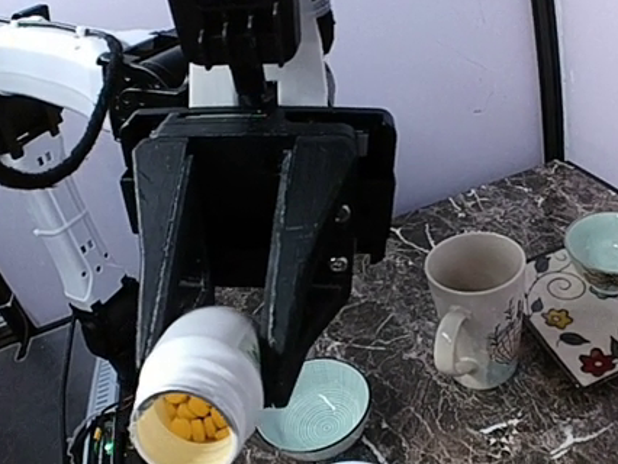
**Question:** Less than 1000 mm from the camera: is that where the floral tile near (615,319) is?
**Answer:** Yes.

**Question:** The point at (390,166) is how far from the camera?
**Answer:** About 179 mm.

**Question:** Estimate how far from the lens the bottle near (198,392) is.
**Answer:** About 90 mm.

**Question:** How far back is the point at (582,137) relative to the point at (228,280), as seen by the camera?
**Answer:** About 579 mm.

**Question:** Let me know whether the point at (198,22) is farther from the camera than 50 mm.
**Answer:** Yes.

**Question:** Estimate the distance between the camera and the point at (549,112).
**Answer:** About 814 mm.

